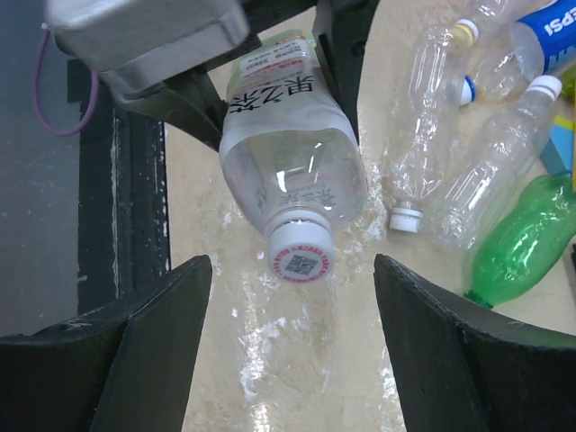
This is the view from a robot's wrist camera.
Q1. If a ripple spread out evenly in all directions from the camera, which object would it pass first, the white bottle cap seen at (301, 245) or the green bottle seen at (526, 243)?
A1. The white bottle cap

Q2. If someone said the green bottle seen at (526, 243) is to the right of the white bottle cap seen at (301, 245) in this photo, would they be wrong?
A2. No

Q3. In a mirror-image copy of this picture, where would the white bottle cap seen at (301, 245) be relative to the green bottle seen at (526, 243): left or right?
A3. Right

